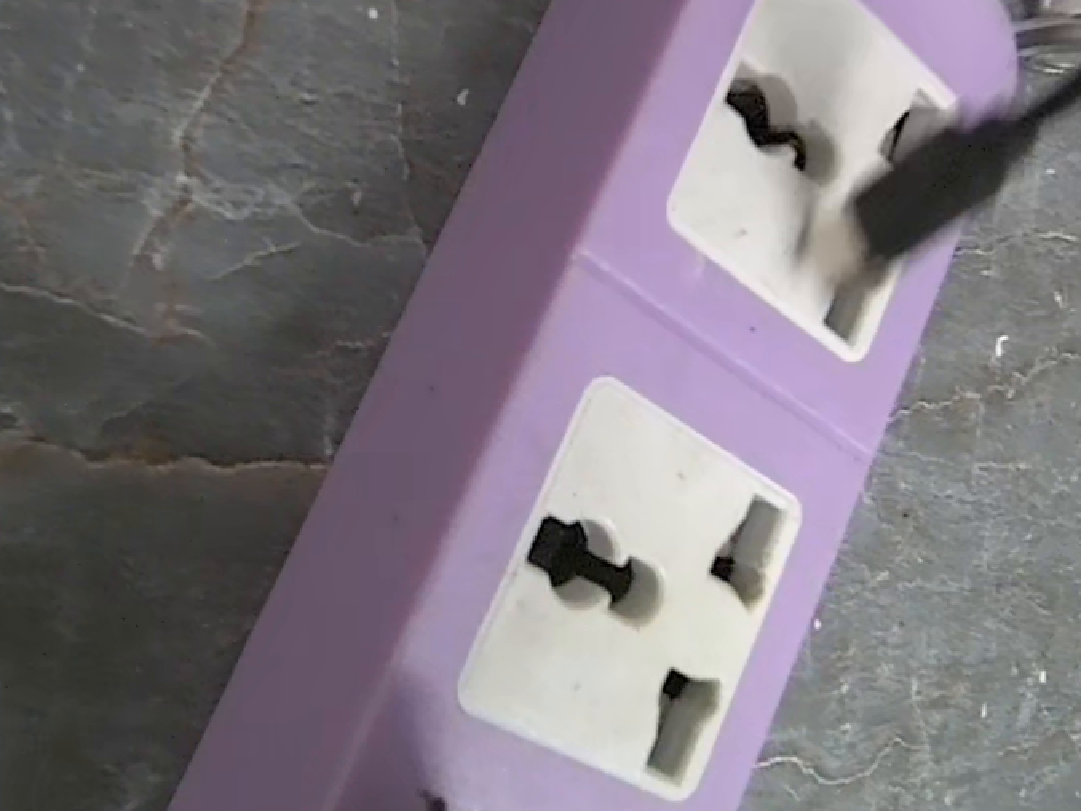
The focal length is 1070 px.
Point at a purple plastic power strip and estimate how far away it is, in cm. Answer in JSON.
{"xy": [562, 292], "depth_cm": 10.6}
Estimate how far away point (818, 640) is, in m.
0.167
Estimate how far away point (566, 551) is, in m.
0.110
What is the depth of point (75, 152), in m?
0.113
